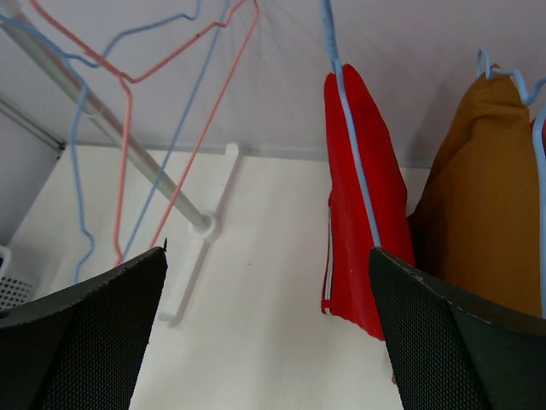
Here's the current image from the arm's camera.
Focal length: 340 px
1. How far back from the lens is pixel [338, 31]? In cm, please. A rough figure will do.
It's 42 cm away.
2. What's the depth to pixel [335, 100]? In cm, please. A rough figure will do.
Pixel [335, 100] sits about 34 cm away.
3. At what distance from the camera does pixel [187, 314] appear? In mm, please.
It's 570 mm away.
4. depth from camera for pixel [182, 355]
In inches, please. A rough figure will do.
It's 21 in away.
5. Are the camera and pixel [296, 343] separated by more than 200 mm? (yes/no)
yes
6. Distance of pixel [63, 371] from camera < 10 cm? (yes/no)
yes
